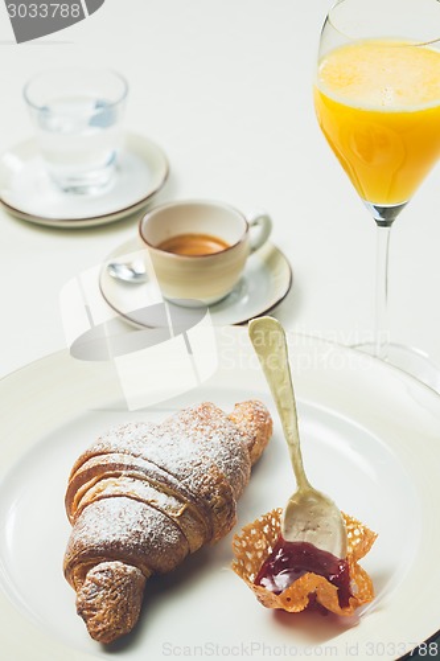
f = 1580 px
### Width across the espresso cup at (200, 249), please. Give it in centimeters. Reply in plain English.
A gripper closing on the espresso cup at (200, 249) needs an opening of about 6.6cm.

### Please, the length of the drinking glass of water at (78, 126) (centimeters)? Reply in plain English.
End to end, the drinking glass of water at (78, 126) spans about 8.7cm.

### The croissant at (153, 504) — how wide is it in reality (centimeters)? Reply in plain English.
Side to side, the width of the croissant at (153, 504) is about 7.2cm.

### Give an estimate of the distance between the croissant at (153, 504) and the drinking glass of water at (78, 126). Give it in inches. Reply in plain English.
A straight line from the croissant at (153, 504) to the drinking glass of water at (78, 126) would be 16.5in long.

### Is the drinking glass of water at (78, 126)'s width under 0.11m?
yes

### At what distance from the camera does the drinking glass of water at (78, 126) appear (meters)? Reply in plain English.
The drinking glass of water at (78, 126) has a depth from the camera of 1.105m.

